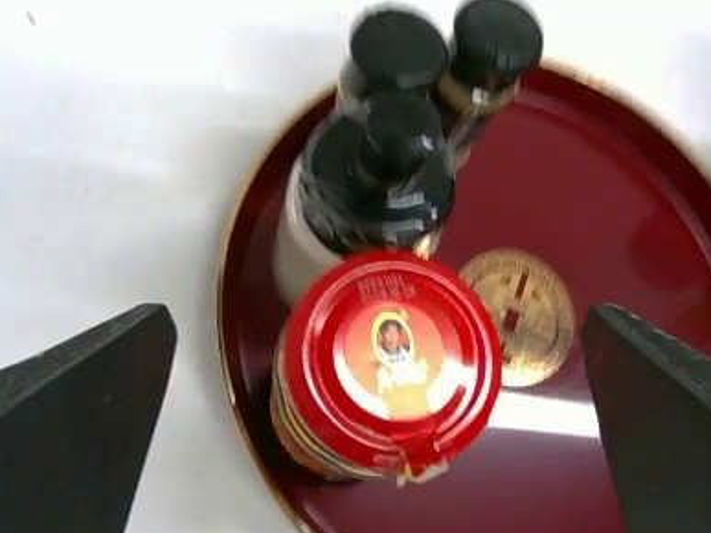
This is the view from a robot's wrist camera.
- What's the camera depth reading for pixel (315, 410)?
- 20.1 cm
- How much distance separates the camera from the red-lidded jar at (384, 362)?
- 20.8 cm
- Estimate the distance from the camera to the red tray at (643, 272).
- 39.7 cm
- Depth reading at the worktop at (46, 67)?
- 36.8 cm
